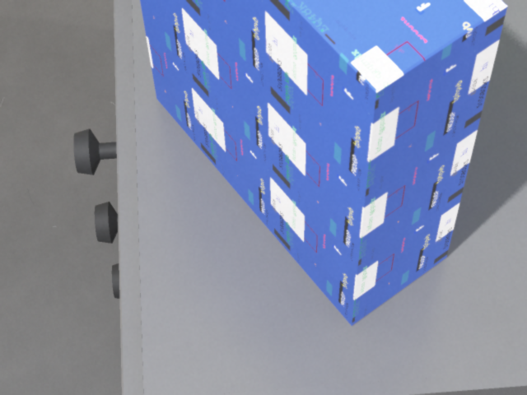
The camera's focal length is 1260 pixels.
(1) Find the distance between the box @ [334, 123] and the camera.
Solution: Maybe 0.503 m.
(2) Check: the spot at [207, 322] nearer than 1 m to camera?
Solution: yes
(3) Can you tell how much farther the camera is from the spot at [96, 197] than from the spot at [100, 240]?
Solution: By about 0.173 m.
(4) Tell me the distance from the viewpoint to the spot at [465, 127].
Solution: Depth: 0.535 m.
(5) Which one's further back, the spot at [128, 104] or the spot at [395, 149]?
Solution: It would be the spot at [128, 104].
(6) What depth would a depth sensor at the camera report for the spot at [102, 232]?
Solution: 0.817 m or so.
